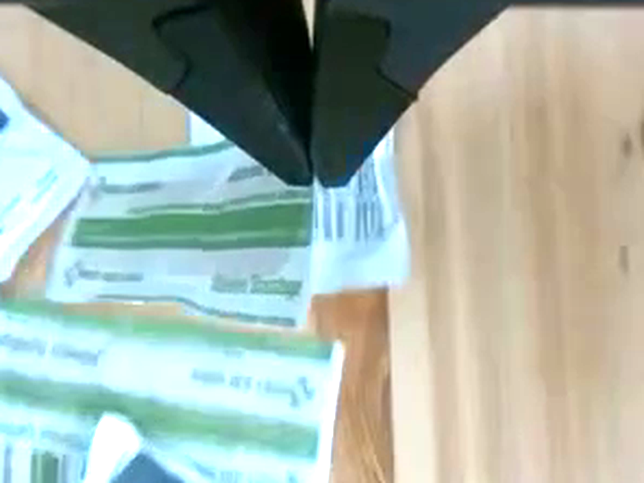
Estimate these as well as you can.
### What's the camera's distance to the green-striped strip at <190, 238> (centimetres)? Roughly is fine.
15

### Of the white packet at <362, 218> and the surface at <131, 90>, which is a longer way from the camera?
surface at <131, 90>

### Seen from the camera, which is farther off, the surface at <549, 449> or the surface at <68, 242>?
surface at <68, 242>

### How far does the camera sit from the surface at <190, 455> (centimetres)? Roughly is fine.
15

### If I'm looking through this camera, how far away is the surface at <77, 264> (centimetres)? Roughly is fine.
16

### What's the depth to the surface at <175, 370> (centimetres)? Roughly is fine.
15

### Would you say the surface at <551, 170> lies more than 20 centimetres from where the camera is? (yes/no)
No.

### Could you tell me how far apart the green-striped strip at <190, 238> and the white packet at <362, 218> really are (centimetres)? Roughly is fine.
4

